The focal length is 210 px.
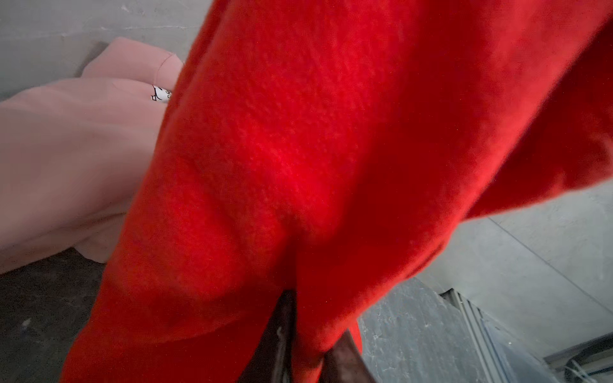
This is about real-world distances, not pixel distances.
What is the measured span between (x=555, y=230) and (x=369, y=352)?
44.5 centimetres

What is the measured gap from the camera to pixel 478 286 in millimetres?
506

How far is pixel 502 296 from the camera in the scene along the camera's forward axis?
0.498 m

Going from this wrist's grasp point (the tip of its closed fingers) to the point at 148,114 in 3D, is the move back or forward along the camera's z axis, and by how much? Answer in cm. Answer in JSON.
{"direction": "forward", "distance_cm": 14.3}

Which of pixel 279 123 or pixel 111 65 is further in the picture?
pixel 111 65

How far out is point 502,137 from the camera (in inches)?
1.88

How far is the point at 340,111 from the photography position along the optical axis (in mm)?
55

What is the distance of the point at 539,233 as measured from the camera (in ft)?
1.412

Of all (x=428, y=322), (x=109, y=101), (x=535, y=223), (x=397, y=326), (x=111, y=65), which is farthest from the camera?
(x=535, y=223)

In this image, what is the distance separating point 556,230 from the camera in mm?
420

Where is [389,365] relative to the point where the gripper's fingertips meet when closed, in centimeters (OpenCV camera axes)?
(11.1, 17.6, 19.0)

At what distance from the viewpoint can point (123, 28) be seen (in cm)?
31.1

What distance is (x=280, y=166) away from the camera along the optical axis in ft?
0.198

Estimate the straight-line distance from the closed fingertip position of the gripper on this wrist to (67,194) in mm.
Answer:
183

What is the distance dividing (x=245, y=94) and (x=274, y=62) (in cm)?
1.0

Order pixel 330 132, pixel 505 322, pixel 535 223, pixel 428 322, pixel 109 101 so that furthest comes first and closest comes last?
pixel 505 322, pixel 535 223, pixel 428 322, pixel 109 101, pixel 330 132

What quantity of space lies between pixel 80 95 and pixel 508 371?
0.755 metres

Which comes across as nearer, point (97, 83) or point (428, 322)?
point (97, 83)

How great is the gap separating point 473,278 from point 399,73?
62.9 cm

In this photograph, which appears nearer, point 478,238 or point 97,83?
point 97,83

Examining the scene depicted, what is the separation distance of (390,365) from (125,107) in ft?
1.412

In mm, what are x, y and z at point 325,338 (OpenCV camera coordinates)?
(5, 42, 62)

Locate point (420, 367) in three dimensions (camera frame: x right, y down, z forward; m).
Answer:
(0.165, 0.250, 0.310)

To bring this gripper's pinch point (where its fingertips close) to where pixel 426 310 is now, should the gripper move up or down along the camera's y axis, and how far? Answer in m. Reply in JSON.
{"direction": "down", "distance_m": 0.179}

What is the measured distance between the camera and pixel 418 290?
44.2 cm

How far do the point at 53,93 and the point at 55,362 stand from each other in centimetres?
20.5

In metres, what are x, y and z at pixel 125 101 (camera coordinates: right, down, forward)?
(-0.192, -0.080, 0.226)
